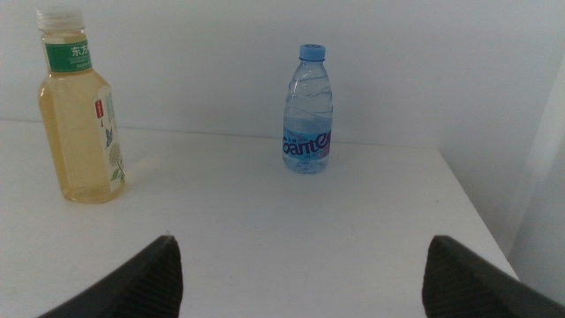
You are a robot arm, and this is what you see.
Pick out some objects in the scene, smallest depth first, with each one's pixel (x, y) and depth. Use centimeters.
- yellow tea bottle: [76, 107]; 39.8 cm
- clear plastic water bottle: [308, 110]; 50.5 cm

